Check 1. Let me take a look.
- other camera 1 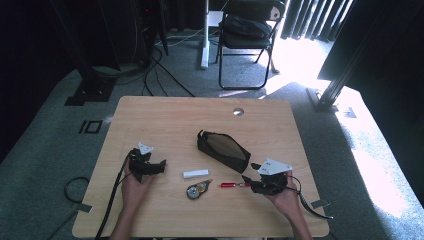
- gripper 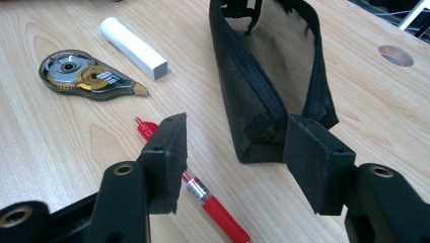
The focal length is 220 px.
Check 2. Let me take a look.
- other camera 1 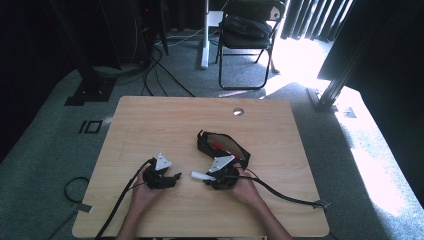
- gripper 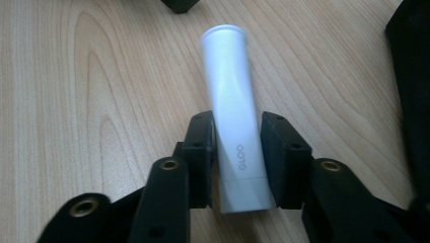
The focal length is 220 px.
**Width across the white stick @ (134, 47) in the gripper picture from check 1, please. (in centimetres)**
approximately 2.4 centimeters

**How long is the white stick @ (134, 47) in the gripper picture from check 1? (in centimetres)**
approximately 9.1 centimeters

